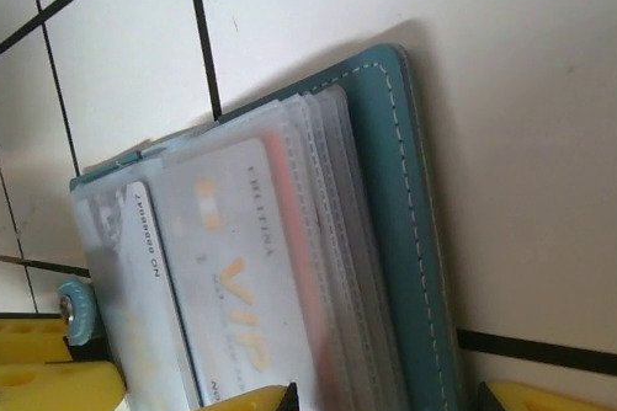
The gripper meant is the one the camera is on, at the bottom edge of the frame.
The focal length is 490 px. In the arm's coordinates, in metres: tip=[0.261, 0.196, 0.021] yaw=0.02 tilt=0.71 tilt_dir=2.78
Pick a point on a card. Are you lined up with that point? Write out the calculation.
Card: at (249, 287)
Going straight down, the gripper lands at: (388, 409)
Gap right in the picture ~ -0.035 m
Gap up in the picture ~ 0.019 m
Picture right, in the arm's axes = (cos(yaw), sin(yaw)) = (cos(0.02), sin(0.02)) = (1.000, 0.020)
Picture up, in the arm's axes = (-sin(yaw), cos(yaw)) = (-0.020, 1.000)
Move = gap right * picture right + gap up * picture up = -0.035 * (1.000, 0.020) + 0.019 * (-0.020, 1.000) = (-0.035, 0.018) m
Target = tip + move = (0.261, 0.196) + (-0.035, 0.018) = (0.226, 0.214) m
Length of the move = sqrt((-0.035)**2 + 0.018**2) = 0.039 m
Lined up (within 0.02 m)? 0.039 >= 0.02, so no
